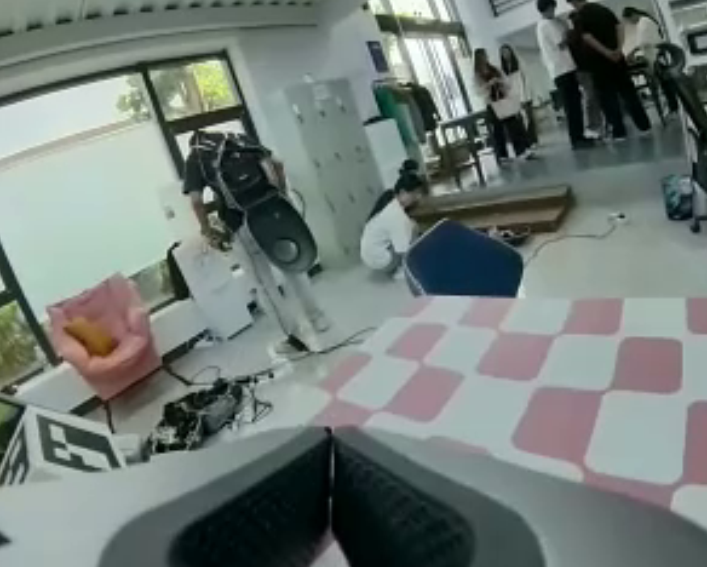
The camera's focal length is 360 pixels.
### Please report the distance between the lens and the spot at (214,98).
3.250 m, roughly.

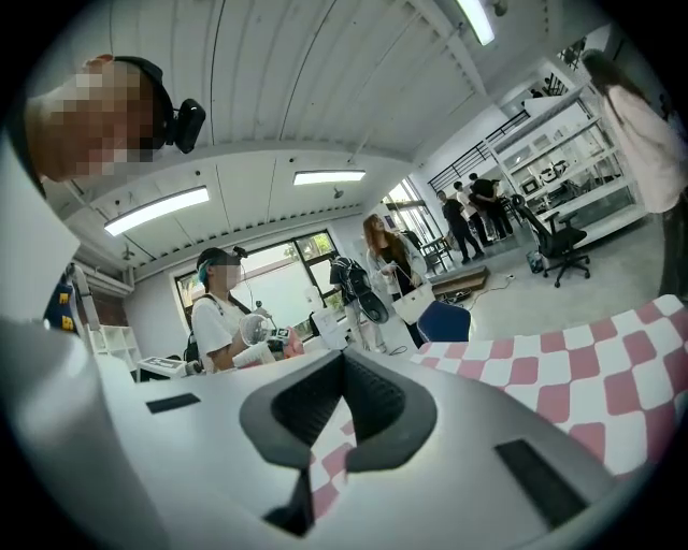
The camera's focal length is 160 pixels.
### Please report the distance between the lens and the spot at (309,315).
3.401 m, roughly.

